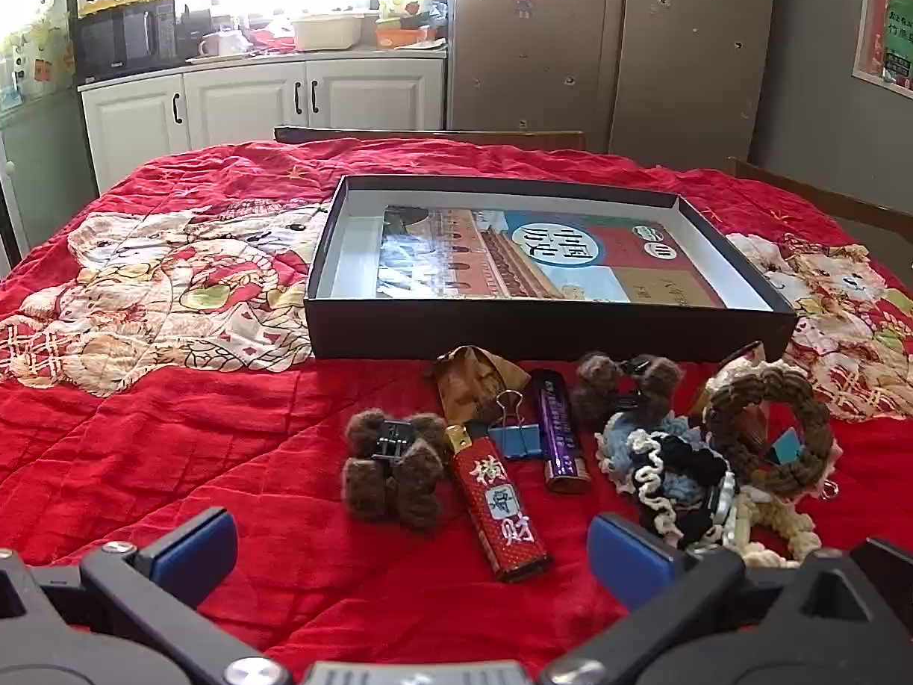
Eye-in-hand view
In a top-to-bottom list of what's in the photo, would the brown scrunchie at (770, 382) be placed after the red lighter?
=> No
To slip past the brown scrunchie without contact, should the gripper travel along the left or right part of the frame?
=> Left
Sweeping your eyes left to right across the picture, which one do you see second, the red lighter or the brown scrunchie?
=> The brown scrunchie
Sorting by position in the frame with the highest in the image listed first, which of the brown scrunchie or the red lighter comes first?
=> The brown scrunchie
